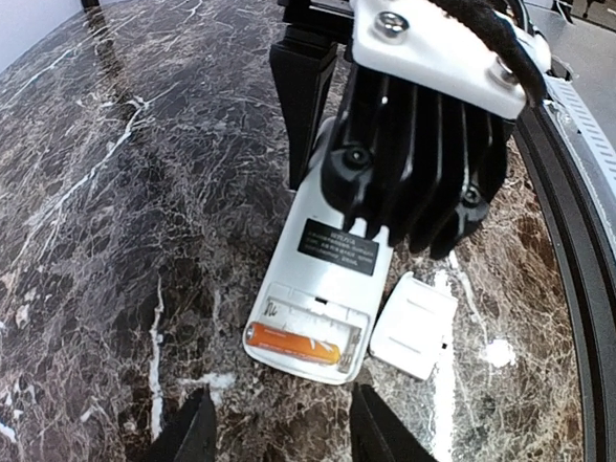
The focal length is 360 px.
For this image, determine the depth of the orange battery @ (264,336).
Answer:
~14.8 cm
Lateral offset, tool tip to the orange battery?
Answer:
0.7 cm left
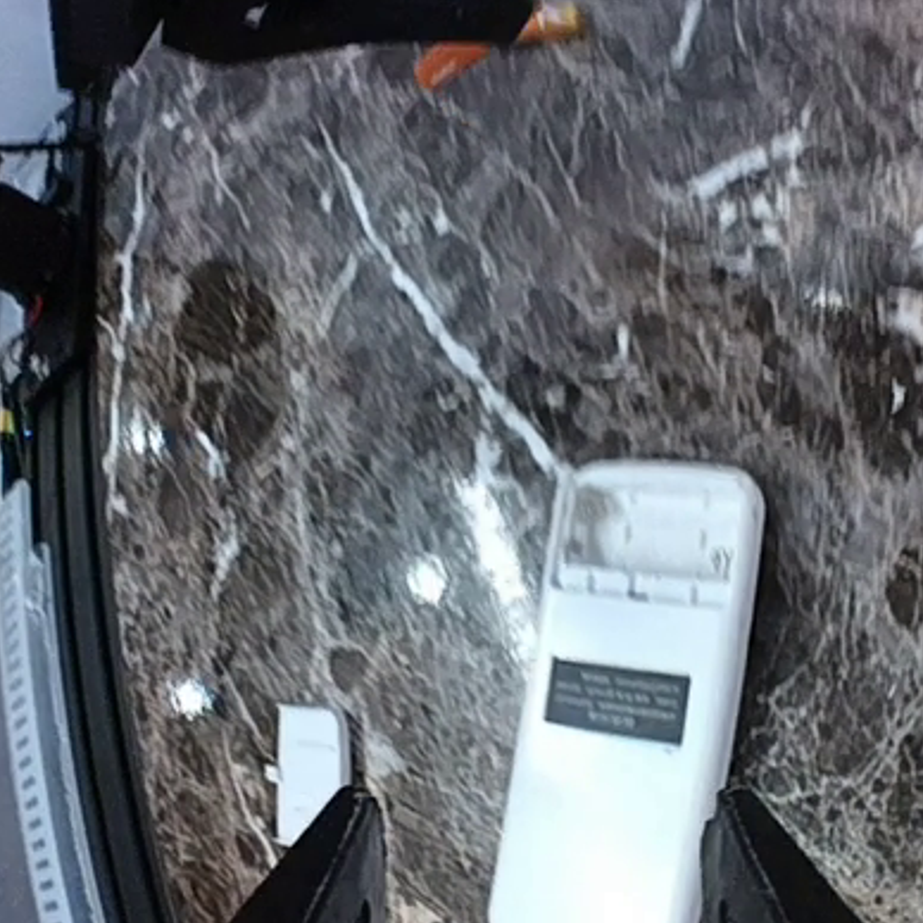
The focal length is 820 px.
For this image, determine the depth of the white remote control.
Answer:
~18.2 cm
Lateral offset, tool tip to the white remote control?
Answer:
1.8 cm right
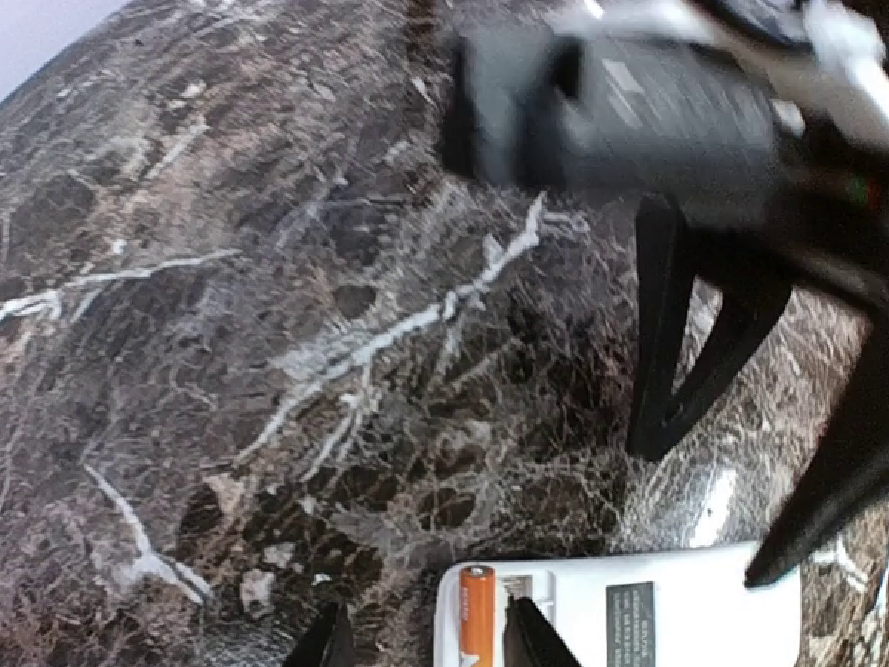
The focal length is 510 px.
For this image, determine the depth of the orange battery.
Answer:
~13.2 cm
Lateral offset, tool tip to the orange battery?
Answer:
1.4 cm right
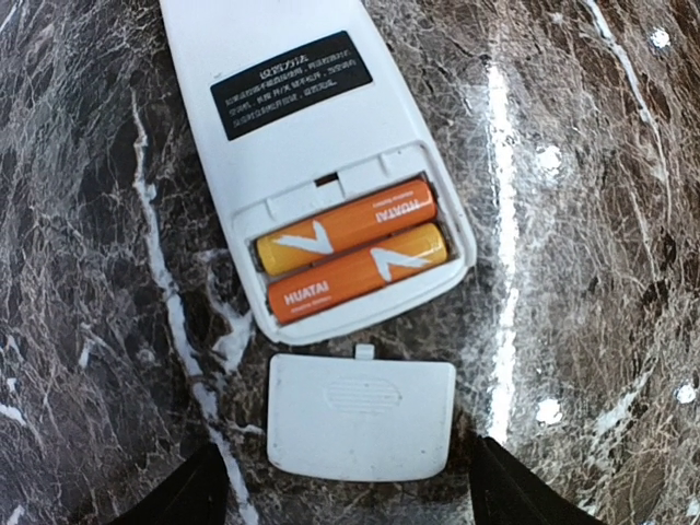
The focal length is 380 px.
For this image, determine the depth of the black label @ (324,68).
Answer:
~8.1 cm
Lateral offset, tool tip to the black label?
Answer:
0.7 cm left
